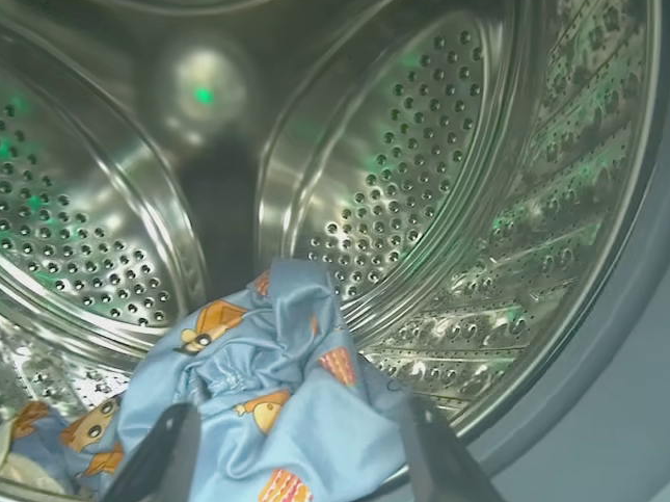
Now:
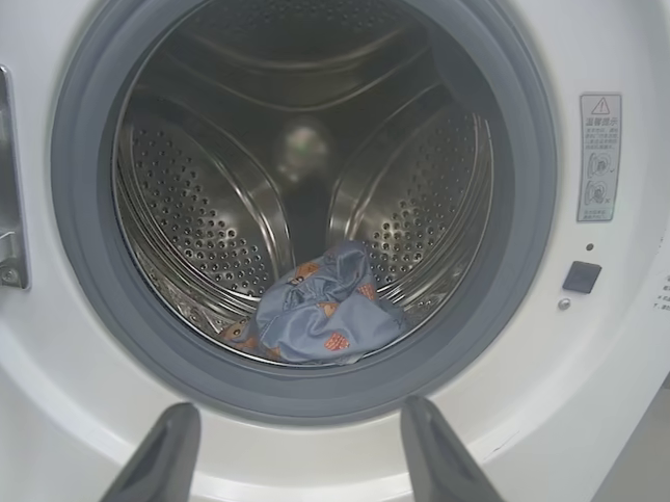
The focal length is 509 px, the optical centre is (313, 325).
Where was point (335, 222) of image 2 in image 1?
[266, 213]
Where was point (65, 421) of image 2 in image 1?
out of view
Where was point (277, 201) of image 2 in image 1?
[168, 179]
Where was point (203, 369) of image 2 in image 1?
out of view
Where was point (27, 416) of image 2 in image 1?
out of view
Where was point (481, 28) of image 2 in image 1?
out of view
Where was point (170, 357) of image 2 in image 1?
out of view
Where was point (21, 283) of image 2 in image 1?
out of view
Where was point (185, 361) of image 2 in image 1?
out of view
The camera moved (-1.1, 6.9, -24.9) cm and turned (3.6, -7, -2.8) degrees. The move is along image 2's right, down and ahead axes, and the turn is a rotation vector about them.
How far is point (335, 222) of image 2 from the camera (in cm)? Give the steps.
Match in image 1: (266, 213)
Lens distortion: small
Without the rotation = (266, 213) rotated by (-3.6, 7, 2.8) degrees = (333, 246)
Disparity in y = 246 - 222 = 24 px
Pixels from centre = 246 - 325 = -79 px
Depth = (focal length * move down - pixels from centre * move ahead) / disparity = (509 * 6.9 - (-79) * (-24.9)) / 24 = (3512.1 - 1967.1) / 24 = 1545 / 24 = 64.4 cm
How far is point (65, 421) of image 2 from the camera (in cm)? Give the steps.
Match in image 1: out of view, so can't triangulate
Estimated depth ~ 38.7 cm
